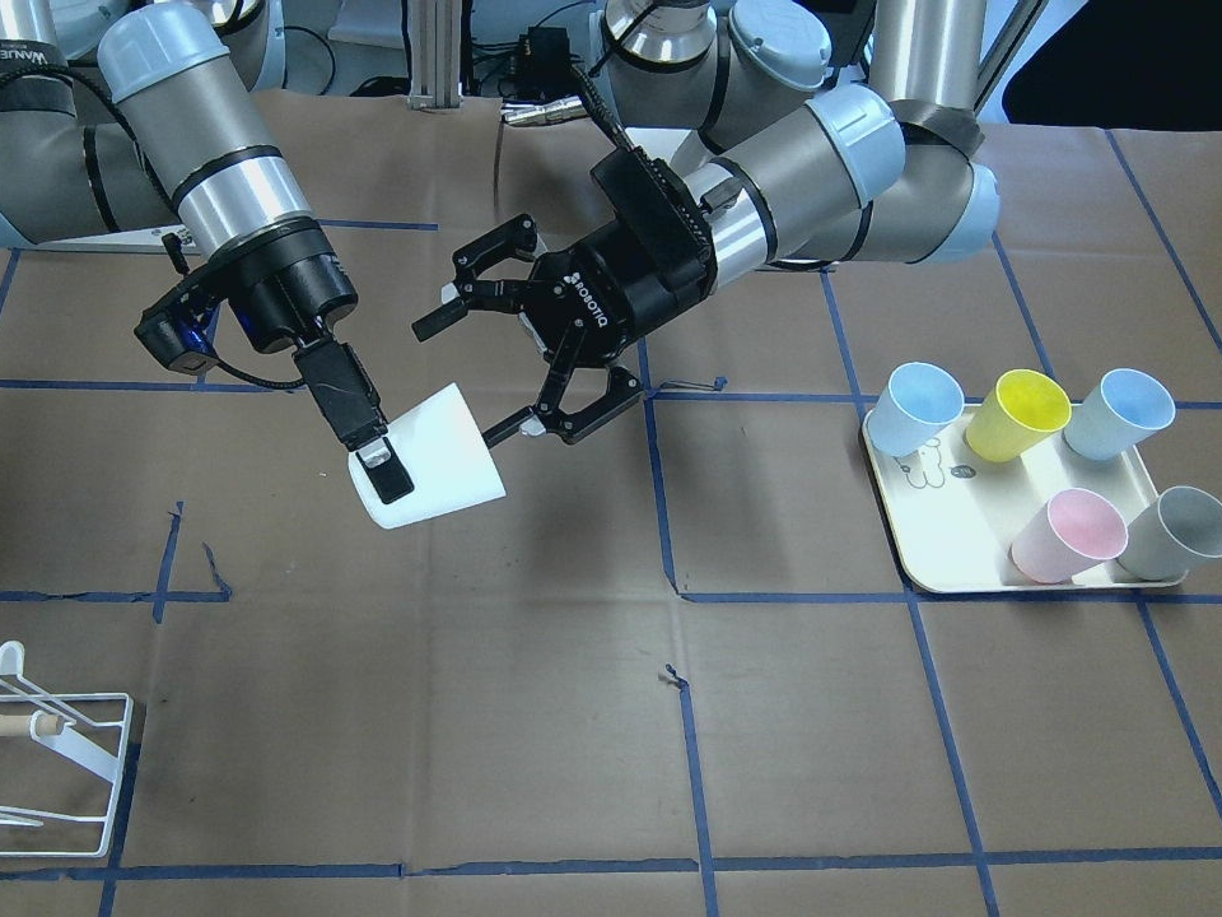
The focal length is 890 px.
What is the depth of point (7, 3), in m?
0.590
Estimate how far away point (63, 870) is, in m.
0.720
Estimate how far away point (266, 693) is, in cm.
80.0
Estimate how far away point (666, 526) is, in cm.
90.2
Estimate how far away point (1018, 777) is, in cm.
79.7
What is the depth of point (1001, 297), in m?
1.086
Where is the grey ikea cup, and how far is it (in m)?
(1184, 527), 0.880 m
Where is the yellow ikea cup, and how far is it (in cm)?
(1022, 408), 94.4 cm
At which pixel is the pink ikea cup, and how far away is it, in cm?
(1077, 530), 87.7 cm
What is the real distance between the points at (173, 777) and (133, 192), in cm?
48.1
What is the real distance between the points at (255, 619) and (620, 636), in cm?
34.5
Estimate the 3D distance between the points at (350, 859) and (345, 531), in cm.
30.0
